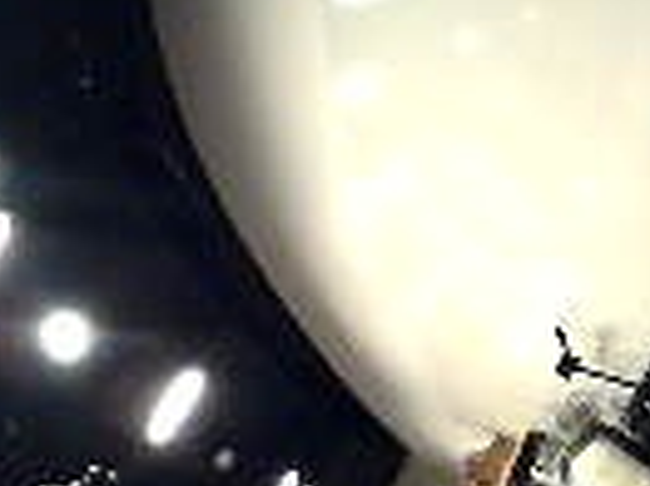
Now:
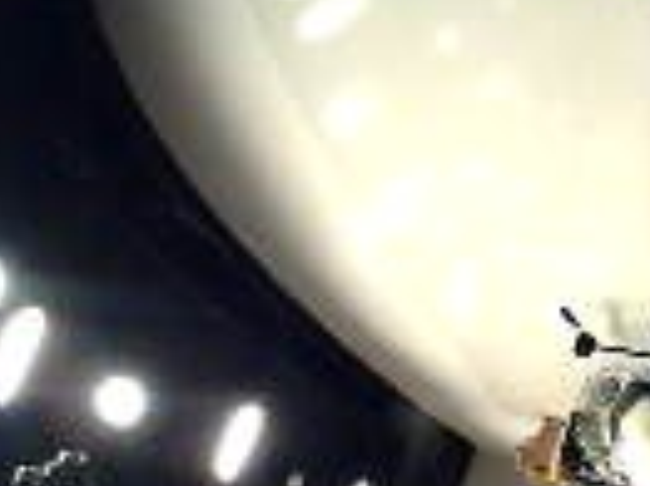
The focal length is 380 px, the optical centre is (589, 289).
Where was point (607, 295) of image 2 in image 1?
[600, 320]
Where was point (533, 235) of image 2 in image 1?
[543, 249]
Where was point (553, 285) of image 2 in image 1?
[548, 302]
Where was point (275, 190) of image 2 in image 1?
[273, 149]
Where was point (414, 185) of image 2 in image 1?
[432, 175]
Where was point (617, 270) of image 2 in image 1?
[619, 298]
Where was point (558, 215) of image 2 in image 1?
[575, 234]
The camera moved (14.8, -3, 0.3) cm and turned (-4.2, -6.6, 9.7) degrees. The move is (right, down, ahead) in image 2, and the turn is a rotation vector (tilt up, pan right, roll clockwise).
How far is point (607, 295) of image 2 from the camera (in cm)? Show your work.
Match in image 1: (600, 320)
Lens distortion: small
Corrected for the turn = (600, 320) rotated by (4.2, 6.6, -9.7) degrees = (647, 286)
Parallax in x = 647 - 607 = 40 px
Pixels from centre = 647 - 589 = 58 px
Depth = (focal length · move right - pixels from centre · move ahead) / parallax = (380 · 14.8 - 58 · 0.3) / 40 = (5624 - 17.4) / 40 = 5606.6 / 40 = 140.2 cm
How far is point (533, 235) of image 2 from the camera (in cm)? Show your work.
Match in image 1: (543, 249)
Lens distortion: small
Corrected for the turn = (543, 249) rotated by (4.2, 6.6, -9.7) degrees = (578, 226)
Parallax in x = 578 - 533 = 45 px
Pixels from centre = 578 - 589 = -11 px
Depth = (focal length · move right - pixels from centre · move ahead) / parallax = (380 · 14.8 - (-11) · 0.3) / 45 = (5624 - (-3.3)) / 45 = 5627.3 / 45 = 125.1 cm
